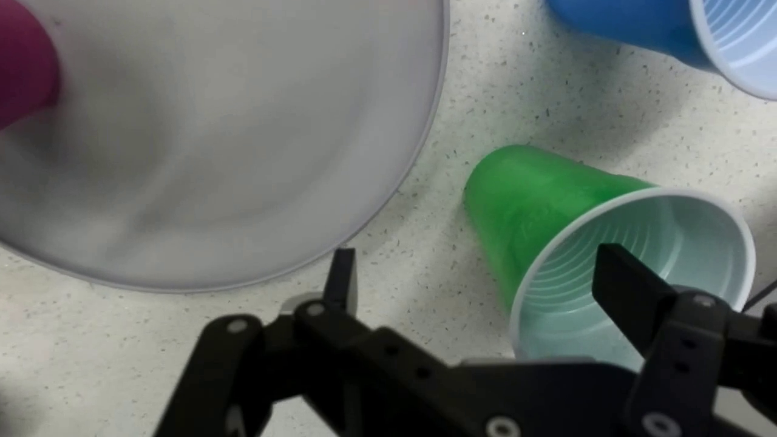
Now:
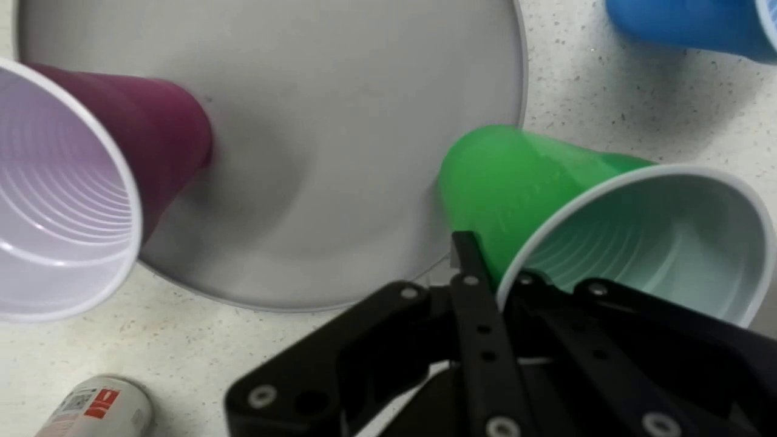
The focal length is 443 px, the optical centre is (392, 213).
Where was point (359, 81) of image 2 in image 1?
[251, 27]
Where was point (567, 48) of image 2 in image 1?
[497, 27]
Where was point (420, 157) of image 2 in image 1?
[321, 128]
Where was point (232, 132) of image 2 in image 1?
[85, 67]
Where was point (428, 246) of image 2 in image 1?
[323, 230]
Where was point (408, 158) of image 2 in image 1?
[306, 128]
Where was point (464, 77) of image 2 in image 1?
[377, 42]
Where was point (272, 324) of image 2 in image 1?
[135, 303]
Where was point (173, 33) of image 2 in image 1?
out of view
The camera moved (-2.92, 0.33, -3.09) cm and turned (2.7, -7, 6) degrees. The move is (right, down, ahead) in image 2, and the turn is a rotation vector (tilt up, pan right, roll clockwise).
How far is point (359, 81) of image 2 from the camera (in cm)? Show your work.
In image 1: (251, 27)
Lens distortion: small
Without the rotation = (251, 27) rotated by (-2.7, 7, -6) degrees = (294, 69)
Shift in x = 294 − 359 = -65 px
Pixels from centre = 294 − 392 = -98 px
Depth = (focal length × move right − pixels from centre × move ahead) ÷ shift = (443 × (-2.92) − (-98) × (-3.09)) ÷ (-65) = (-1293.56 − 302.82) ÷ (-65) = -1596.38 ÷ (-65) = 24.6 cm
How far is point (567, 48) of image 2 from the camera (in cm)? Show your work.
In image 1: (497, 27)
Lens distortion: small
Without the rotation = (497, 27) rotated by (-2.7, 7, -6) degrees = (534, 32)
Shift in x = 534 − 567 = -33 px
Pixels from centre = 534 − 392 = 142 px
Depth = (focal length × move right − pixels from centre × move ahead) ÷ shift = (443 × (-2.92) − 142 × (-3.09)) ÷ (-33) = (-1293.56 − (-438.78)) ÷ (-33) = -854.78 ÷ (-33) = 25.9 cm
